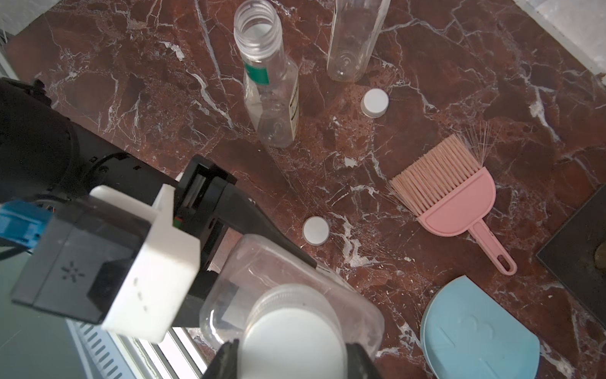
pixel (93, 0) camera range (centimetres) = 46
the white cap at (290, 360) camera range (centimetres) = 8
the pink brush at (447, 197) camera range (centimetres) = 39
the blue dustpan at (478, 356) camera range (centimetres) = 35
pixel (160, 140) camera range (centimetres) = 41
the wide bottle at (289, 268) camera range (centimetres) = 13
